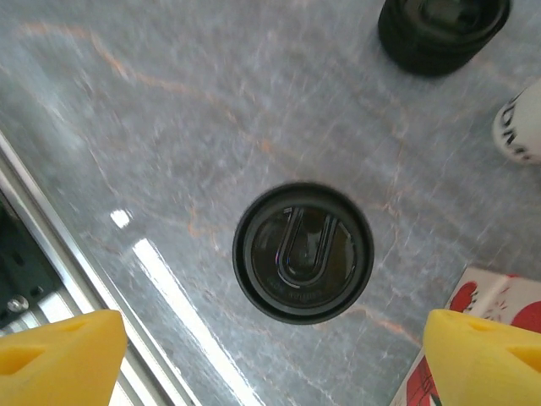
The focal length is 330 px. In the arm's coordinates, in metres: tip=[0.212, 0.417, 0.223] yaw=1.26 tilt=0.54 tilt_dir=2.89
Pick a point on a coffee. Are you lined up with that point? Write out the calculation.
Coffee: at (303, 252)
Where the gripper would land: (280, 274)
Gap right in the picture: about 0.013 m
Gap up in the picture: about 0.013 m
Picture right, in the arm's axes = (cos(yaw), sin(yaw)) = (cos(1.26), sin(1.26)) = (0.306, 0.952)
Picture up, in the arm's axes = (-sin(yaw), cos(yaw)) = (-0.952, 0.306)
Move = gap right * picture right + gap up * picture up = 0.013 * (0.306, 0.952) + 0.013 * (-0.952, 0.306) = (-0.008, 0.016) m
Goal = tip + move = (0.212, 0.417) + (-0.008, 0.016) = (0.204, 0.433) m
Length of the move = sqrt((-0.008)^2 + 0.016^2) = 0.018 m
Lined up (within 0.02 m)? 0.018 < 0.02, so yes
